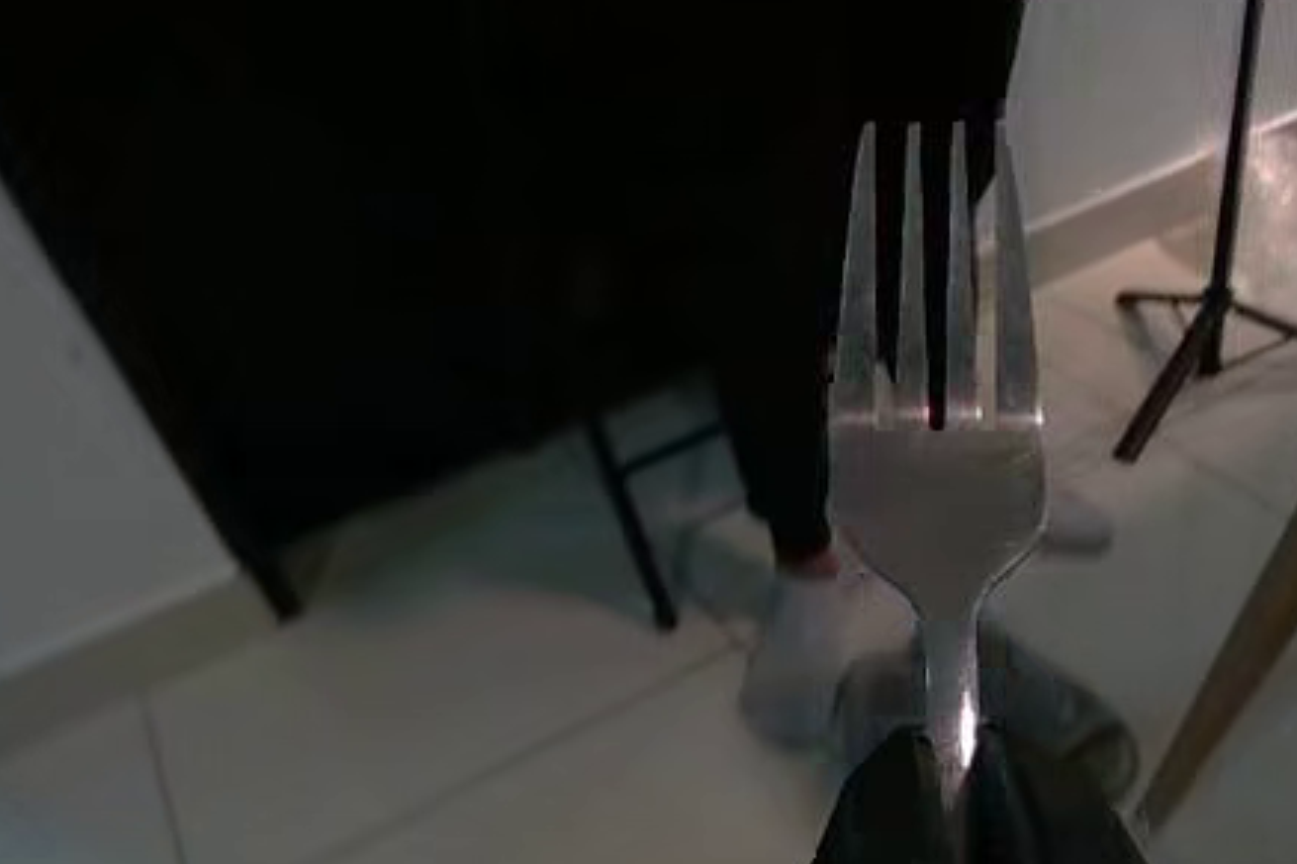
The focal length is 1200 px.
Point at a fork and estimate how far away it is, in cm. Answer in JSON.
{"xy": [939, 503], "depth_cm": 12.3}
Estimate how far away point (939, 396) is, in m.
0.132
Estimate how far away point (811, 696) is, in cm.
107.8
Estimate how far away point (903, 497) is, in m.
0.124
